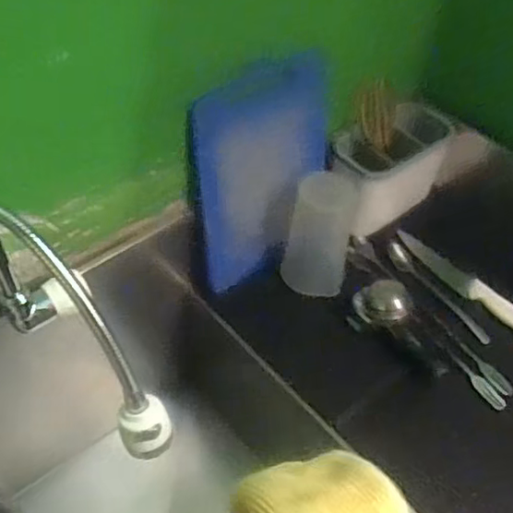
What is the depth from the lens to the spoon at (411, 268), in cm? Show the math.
Opposite edges: (388, 241), (484, 344)
Actual size across the view ≈ 20.9 cm
Size in pixels = √((484 − 388)² + (344 − 241)²) = 141 px
Focal length ≈ 620 px
Distance from the camera = focal length × actual size ÷ size in pixels = 620 × 20.9 ÷ 141 = 91.9 cm
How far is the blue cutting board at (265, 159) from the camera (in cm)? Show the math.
Opposite edges: (250, 66), (250, 277)
Actual size across the view ≈ 28.6 cm
Size in pixels = 277 − 66 = 211 px
Distance from the camera = focal length × actual size ÷ size in pixels = 620 × 28.6 ÷ 211 = 84.0 cm
